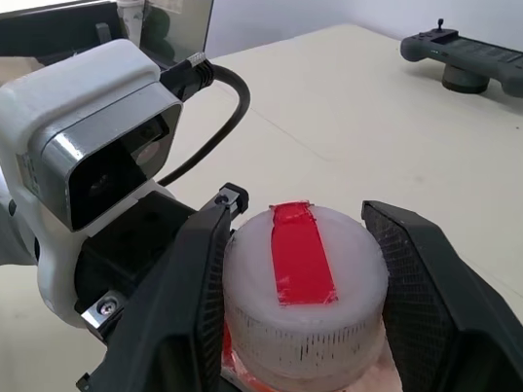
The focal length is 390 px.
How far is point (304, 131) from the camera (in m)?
0.505
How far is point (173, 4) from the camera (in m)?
1.045
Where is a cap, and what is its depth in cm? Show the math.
Pixel: (304, 302)
Endpoints: (225, 299), (384, 299)
Apparent size = 384 - 225 = 159 px
Real size ≈ 3.3 cm
Depth = focal length * real size / apparent size = 390 * 3.3 / 159 = 8.1 cm
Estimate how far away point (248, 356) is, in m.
0.081
